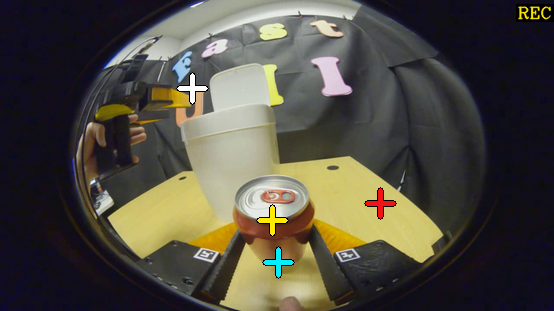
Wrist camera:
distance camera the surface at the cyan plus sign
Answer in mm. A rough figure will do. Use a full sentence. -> The camera sees the surface at the cyan plus sign at a depth of 109 mm.
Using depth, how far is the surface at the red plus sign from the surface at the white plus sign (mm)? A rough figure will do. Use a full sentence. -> The vector from the surface at the red plus sign to the surface at the white plus sign has a length of 1275 mm.
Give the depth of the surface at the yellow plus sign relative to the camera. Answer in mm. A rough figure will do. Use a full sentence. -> In this image, the depth of the surface at the yellow plus sign is roughly 83 mm.
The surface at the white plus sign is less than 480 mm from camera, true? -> No.
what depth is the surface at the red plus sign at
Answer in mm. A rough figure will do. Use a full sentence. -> The distance from the camera to the surface at the red plus sign comes out to 285 mm.
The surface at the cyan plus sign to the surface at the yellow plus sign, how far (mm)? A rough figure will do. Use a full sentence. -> The real-world distance between the surface at the cyan plus sign and the surface at the yellow plus sign is approximately 83 mm.
